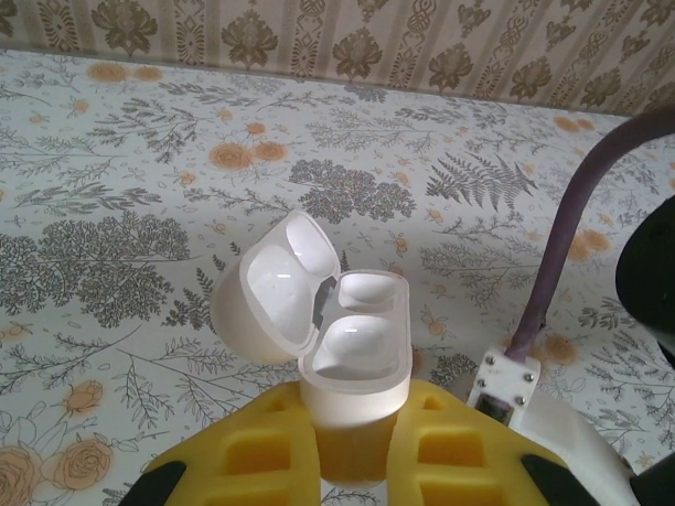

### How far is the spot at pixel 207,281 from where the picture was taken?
33.5 cm

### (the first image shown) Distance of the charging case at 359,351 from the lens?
8.7 cm

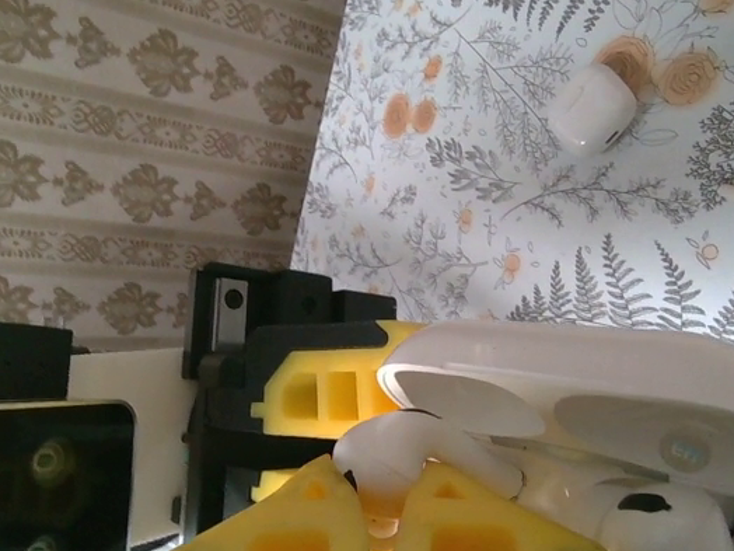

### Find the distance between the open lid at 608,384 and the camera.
6.4 cm

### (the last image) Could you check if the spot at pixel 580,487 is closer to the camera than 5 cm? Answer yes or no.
No

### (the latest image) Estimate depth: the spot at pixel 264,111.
65.4 cm

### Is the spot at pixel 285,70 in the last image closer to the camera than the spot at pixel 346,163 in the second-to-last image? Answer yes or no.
No

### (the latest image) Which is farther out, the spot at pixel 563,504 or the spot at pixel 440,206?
The spot at pixel 440,206

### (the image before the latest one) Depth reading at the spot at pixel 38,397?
26.0 cm

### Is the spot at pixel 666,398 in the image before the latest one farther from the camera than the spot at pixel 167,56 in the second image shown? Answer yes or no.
No

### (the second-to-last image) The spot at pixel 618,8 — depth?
58.7 cm

